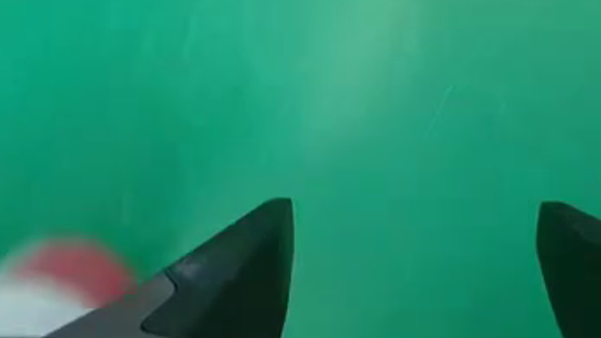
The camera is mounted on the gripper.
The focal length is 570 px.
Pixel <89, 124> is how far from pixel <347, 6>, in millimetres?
119
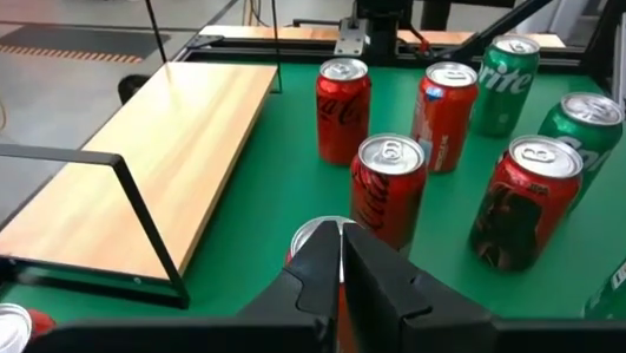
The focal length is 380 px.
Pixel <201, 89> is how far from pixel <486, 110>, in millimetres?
406
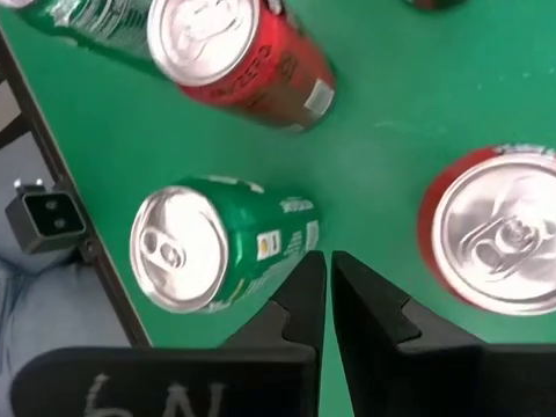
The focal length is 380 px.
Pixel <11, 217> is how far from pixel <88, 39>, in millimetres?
174
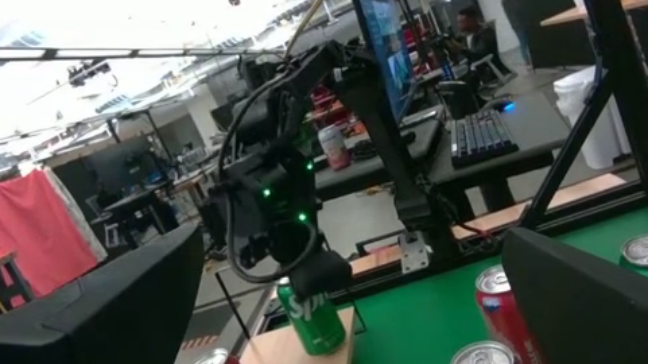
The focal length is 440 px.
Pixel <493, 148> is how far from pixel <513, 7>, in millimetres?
4049
